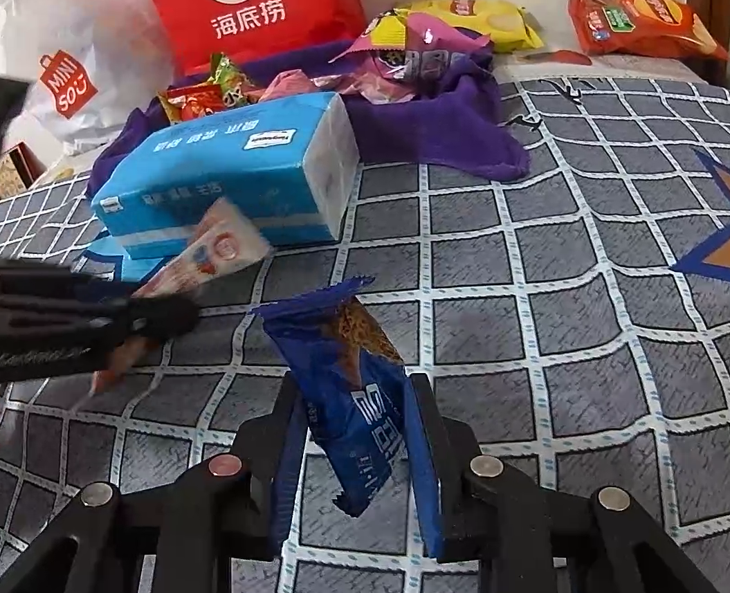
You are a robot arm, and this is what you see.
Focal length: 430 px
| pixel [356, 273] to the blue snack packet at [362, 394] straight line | 109 mm |
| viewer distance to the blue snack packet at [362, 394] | 106 mm |
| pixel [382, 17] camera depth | 270 mm |
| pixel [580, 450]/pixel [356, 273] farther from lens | pixel [356, 273] |
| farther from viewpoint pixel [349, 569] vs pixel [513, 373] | pixel [513, 373] |
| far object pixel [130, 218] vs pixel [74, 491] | pixel [130, 218] |
